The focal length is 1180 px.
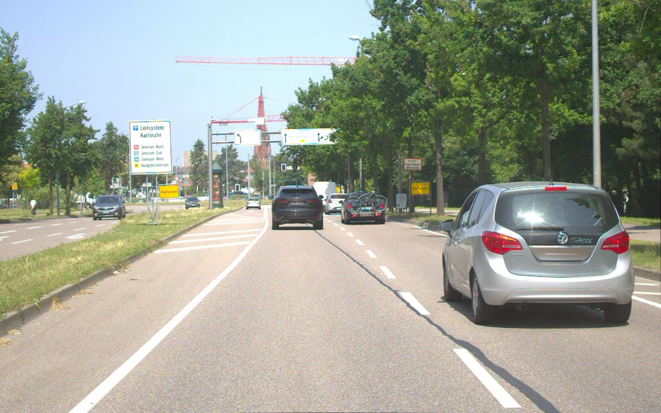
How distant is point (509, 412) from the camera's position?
8019 millimetres

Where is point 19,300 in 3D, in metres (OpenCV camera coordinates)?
(-3.53, 1.12, 13.48)

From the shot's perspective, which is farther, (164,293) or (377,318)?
(164,293)

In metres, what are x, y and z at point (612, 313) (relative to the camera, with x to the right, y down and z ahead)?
(3.03, 1.18, 12.61)

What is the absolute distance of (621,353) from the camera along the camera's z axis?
10807mm

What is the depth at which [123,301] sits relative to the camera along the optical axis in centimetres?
1557

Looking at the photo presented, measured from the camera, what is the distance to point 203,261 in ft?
78.6

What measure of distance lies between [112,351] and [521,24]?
25.6m

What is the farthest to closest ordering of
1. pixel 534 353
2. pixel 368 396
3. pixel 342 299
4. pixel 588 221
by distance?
pixel 342 299 > pixel 588 221 > pixel 534 353 > pixel 368 396

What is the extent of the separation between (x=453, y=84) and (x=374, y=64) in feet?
60.7

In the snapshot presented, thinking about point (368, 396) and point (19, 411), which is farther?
point (368, 396)

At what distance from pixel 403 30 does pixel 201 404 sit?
156 feet

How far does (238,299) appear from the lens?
15955 mm

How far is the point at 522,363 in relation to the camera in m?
10.2

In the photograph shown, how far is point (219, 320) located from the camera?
13.7 m

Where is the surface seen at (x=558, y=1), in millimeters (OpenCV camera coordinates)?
(5881, -5078, 30083)

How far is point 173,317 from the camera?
45.3 feet

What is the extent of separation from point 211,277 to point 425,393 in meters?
11.4

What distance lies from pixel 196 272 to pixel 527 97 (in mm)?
17042

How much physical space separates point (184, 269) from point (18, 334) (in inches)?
378

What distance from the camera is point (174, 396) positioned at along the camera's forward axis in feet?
28.2

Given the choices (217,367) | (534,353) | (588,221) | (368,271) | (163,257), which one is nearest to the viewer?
(217,367)

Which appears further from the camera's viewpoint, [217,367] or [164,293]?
[164,293]
